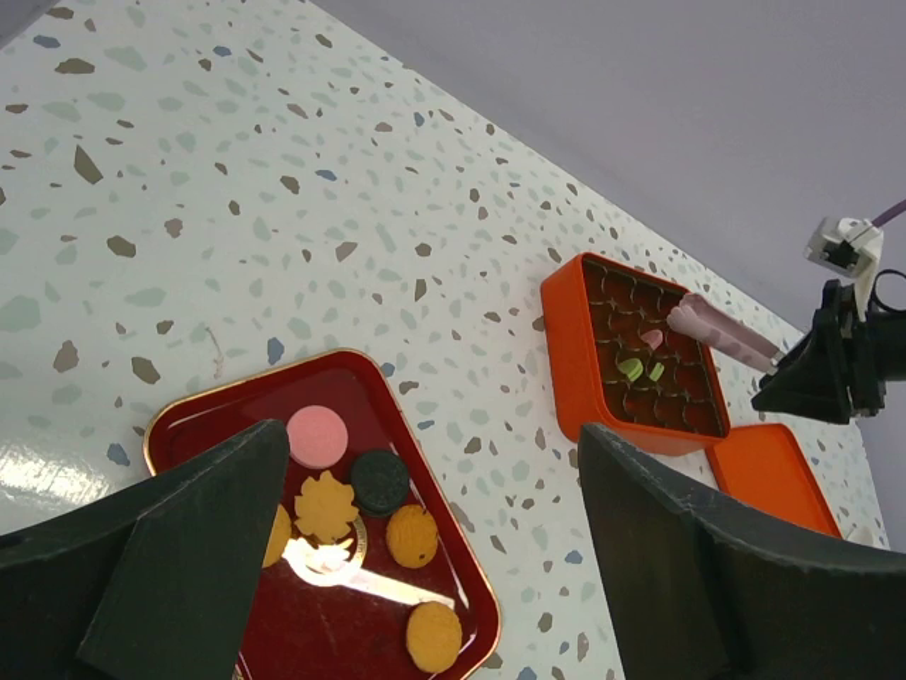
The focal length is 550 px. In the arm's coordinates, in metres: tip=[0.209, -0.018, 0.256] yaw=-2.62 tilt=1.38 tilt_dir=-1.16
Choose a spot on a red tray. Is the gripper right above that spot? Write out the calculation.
Red tray: pixel (309, 631)
Spot straight below the gripper: (244, 555)
Offset right in the image ~ 0.046 m
Offset up in the image ~ -0.041 m
Image right, in the arm's axes = (cos(yaw), sin(yaw)) = (cos(-2.62), sin(-2.62)) = (-0.867, -0.498)
Image up, in the arm's axes = (-sin(yaw), cos(yaw)) = (0.498, -0.867)
Move = offset right * image right + offset up * image up = 0.046 * (-0.867, -0.498) + (-0.041) * (0.498, -0.867) = (-0.060, 0.013) m
Goal = tip + move = (0.209, -0.018) + (-0.060, 0.013) = (0.149, -0.005) m
Distance to move = sqrt((-0.060)**2 + 0.013**2) = 0.061 m
Lined up (within 0.02 m)? 0.061 >= 0.02, so no
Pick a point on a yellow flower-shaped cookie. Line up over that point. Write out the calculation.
Yellow flower-shaped cookie: pixel (326, 510)
Spot straight below the gripper: (244, 555)
Offset right in the image ~ 0.043 m
Offset up in the image ~ 0.029 m
Image right, in the arm's axes = (cos(yaw), sin(yaw)) = (cos(-2.62), sin(-2.62)) = (-0.867, -0.498)
Image up, in the arm's axes = (-sin(yaw), cos(yaw)) = (0.498, -0.867)
Move = offset right * image right + offset up * image up = 0.043 * (-0.867, -0.498) + 0.029 * (0.498, -0.867) = (-0.023, -0.047) m
Goal = tip + move = (0.209, -0.018) + (-0.023, -0.047) = (0.186, -0.065) m
Distance to move = sqrt((-0.023)**2 + (-0.047)**2) = 0.052 m
Lined up to begin with (within 0.02 m)? 0.052 >= 0.02, so no
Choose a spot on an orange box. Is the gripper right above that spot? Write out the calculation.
Orange box: pixel (599, 303)
Spot straight below the gripper: (244, 555)
Offset right in the image ~ 0.290 m
Offset up in the image ~ 0.253 m
Image right, in the arm's axes = (cos(yaw), sin(yaw)) = (cos(-2.62), sin(-2.62)) = (-0.867, -0.498)
Image up, in the arm's axes = (-sin(yaw), cos(yaw)) = (0.498, -0.867)
Move = offset right * image right + offset up * image up = 0.290 * (-0.867, -0.498) + 0.253 * (0.498, -0.867) = (-0.125, -0.364) m
Goal = tip + move = (0.209, -0.018) + (-0.125, -0.364) = (0.084, -0.382) m
Distance to move = sqrt((-0.125)**2 + (-0.364)**2) = 0.385 m
Lined up (within 0.02 m)? 0.385 >= 0.02, so no
